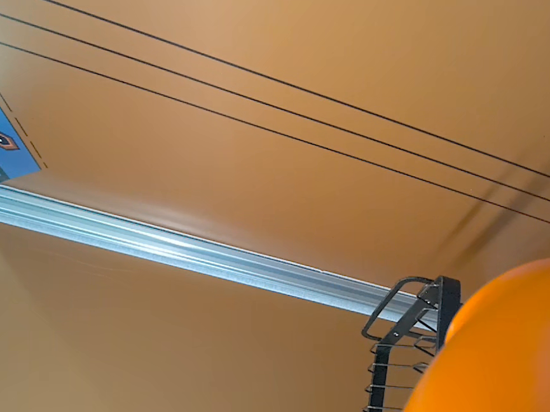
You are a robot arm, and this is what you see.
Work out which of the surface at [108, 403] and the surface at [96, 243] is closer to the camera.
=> surface at [108, 403]
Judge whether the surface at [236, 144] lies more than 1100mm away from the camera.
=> no
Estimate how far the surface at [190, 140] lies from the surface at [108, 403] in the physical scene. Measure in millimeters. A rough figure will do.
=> 402
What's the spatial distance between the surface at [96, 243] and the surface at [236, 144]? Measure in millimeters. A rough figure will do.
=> 379
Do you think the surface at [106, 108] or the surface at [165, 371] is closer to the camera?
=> surface at [106, 108]
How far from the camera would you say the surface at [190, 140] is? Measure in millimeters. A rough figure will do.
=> 567
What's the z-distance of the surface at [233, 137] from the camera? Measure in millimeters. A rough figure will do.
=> 536
